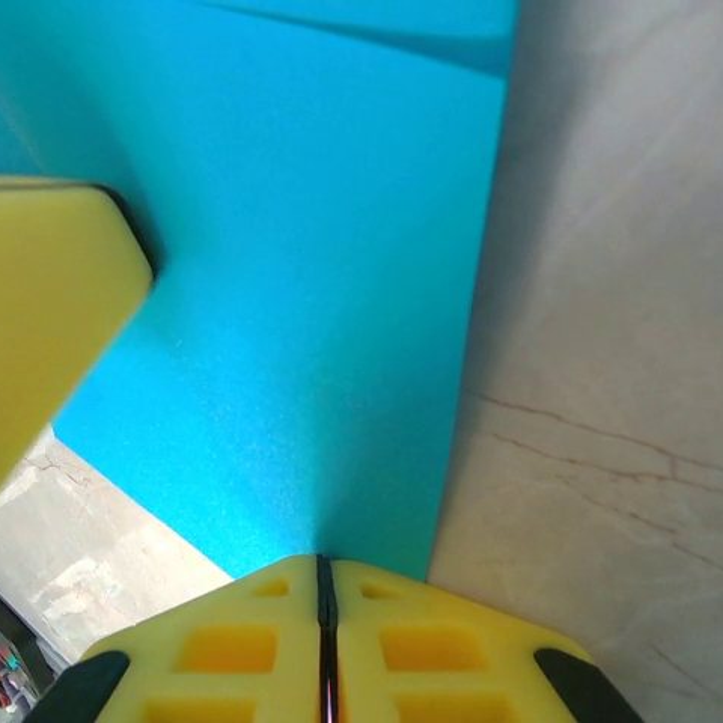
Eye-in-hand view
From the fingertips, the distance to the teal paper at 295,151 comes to 6.6 centimetres.
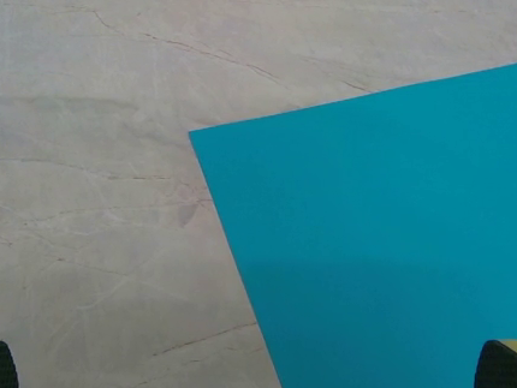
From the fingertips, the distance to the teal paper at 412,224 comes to 11.2 centimetres.
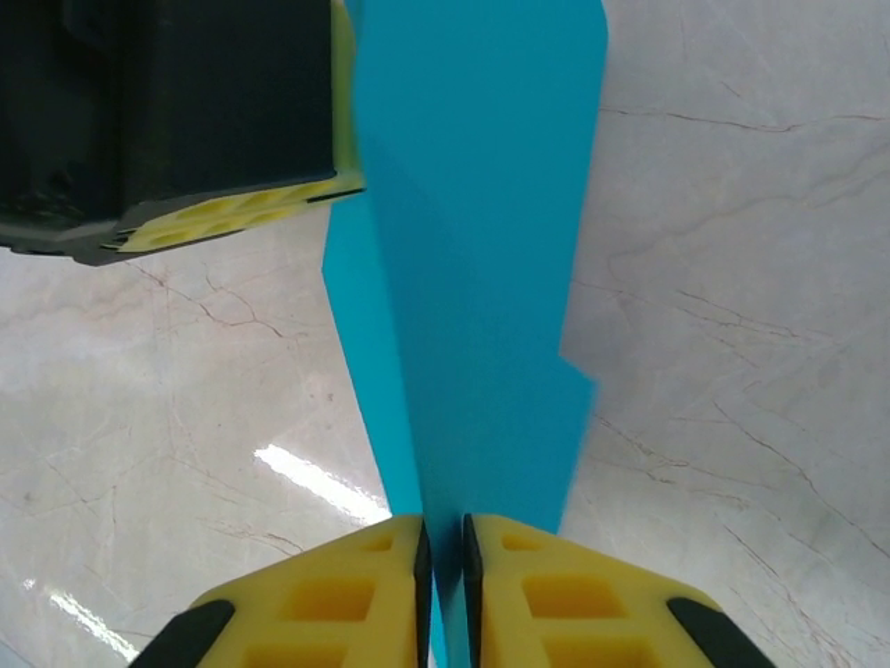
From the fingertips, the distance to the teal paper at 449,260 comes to 8.5 centimetres.
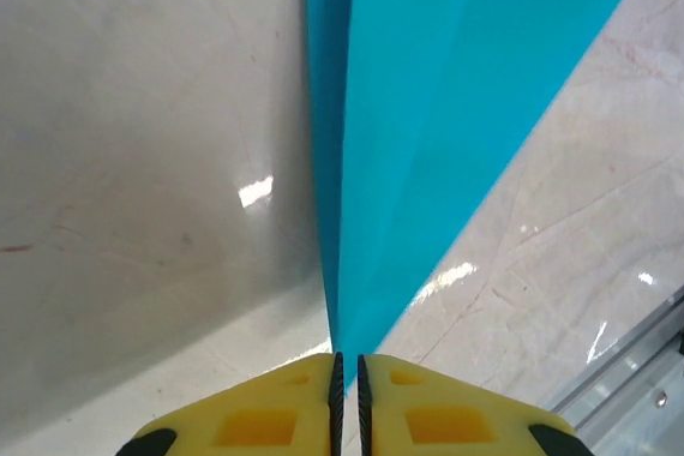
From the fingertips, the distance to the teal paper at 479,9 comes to 9.2 centimetres.
